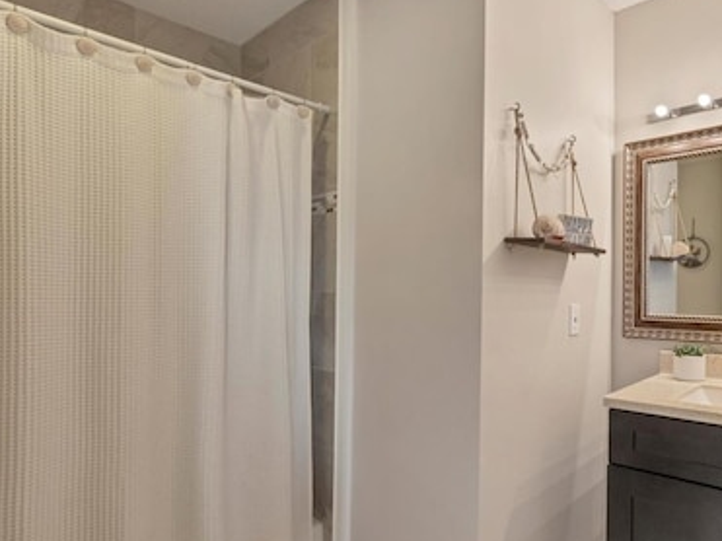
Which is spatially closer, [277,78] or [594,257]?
[594,257]

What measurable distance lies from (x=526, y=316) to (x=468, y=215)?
0.40 meters

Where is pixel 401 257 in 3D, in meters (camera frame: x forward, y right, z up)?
(1.74, 0.16, 0.04)

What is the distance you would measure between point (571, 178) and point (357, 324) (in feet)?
3.19

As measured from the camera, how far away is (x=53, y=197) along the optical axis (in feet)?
5.31

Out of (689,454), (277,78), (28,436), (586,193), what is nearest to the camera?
(689,454)

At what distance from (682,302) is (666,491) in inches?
32.6

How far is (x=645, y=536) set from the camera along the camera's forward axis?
1.35 meters

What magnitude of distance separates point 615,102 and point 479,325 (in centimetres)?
132

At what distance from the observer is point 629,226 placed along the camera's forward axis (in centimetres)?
198

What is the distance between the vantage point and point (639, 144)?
197 cm

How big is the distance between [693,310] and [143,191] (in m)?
2.00

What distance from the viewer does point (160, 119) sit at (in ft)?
5.83

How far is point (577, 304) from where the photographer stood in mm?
1825

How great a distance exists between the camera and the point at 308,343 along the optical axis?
203 centimetres

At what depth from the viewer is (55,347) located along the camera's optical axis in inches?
62.7

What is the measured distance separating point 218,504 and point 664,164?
2.09 m

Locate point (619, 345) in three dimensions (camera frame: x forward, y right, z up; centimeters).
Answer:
(201, 112, -32)

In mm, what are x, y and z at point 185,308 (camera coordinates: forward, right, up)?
(1783, -546, -130)

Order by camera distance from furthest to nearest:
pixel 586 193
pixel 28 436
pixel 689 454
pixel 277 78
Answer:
pixel 277 78 > pixel 586 193 > pixel 28 436 > pixel 689 454

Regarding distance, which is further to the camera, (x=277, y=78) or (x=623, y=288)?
(x=277, y=78)

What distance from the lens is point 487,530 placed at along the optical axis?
1.45 meters

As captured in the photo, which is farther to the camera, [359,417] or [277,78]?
[277,78]
